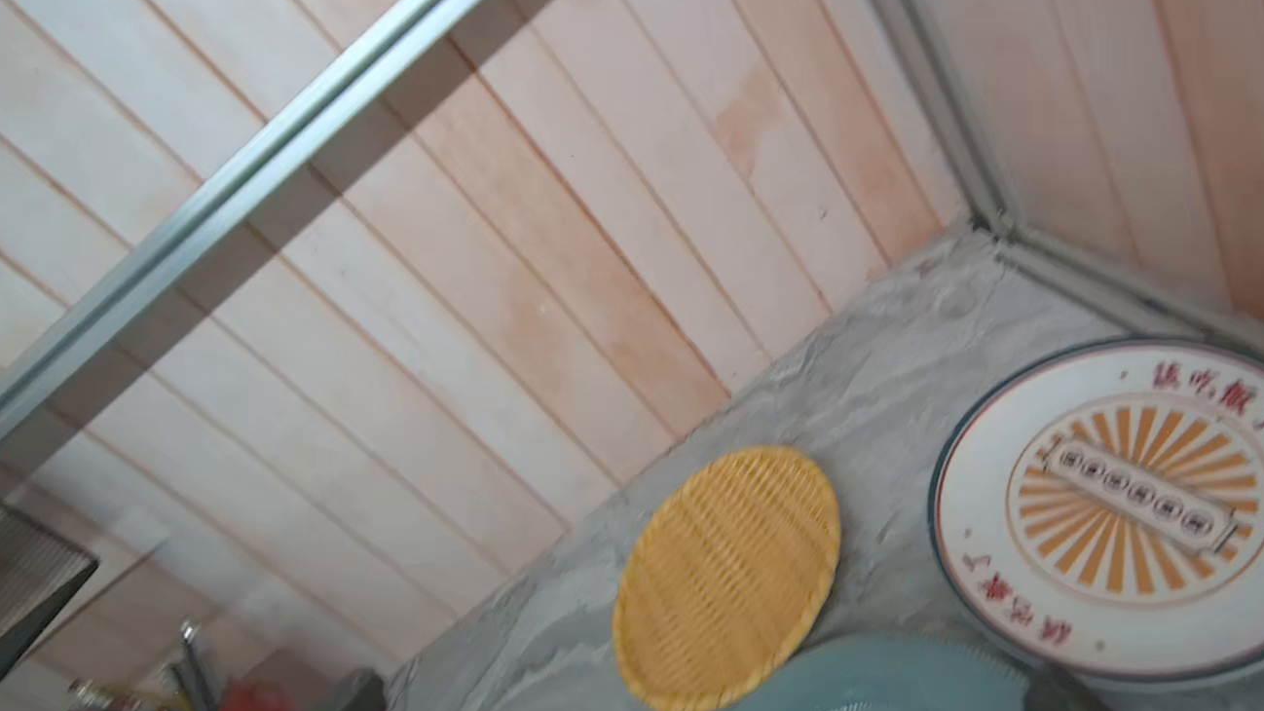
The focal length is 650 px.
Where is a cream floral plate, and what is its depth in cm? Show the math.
Pixel: (1152, 485)
Endpoints: (1150, 339), (1150, 686)
Size in pixels = 686 - 339 = 347 px
Physical size ~ 17.0 cm
Depth = focal length * physical size / size in pixels = 650 * 17.0 / 347 = 31.8 cm
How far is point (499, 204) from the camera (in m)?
0.531
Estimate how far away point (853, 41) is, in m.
0.532
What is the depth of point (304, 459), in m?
0.575
